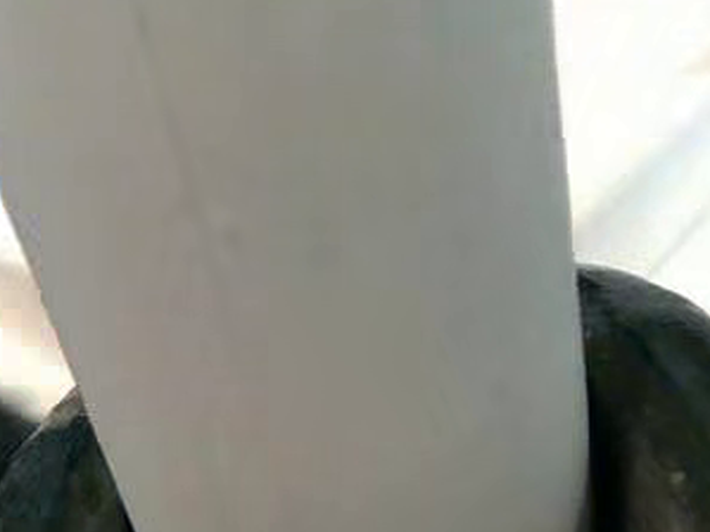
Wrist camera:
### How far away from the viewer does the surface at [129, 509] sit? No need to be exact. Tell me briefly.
Maybe 62 millimetres.

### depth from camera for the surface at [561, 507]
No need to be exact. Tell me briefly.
Looks like 67 millimetres.

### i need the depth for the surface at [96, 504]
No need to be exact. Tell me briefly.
About 63 millimetres.

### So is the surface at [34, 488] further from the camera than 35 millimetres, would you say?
Yep

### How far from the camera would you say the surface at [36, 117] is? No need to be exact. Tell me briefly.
55 millimetres from the camera.

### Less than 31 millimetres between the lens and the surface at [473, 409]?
Nope

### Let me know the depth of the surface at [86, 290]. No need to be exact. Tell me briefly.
About 57 millimetres from the camera.

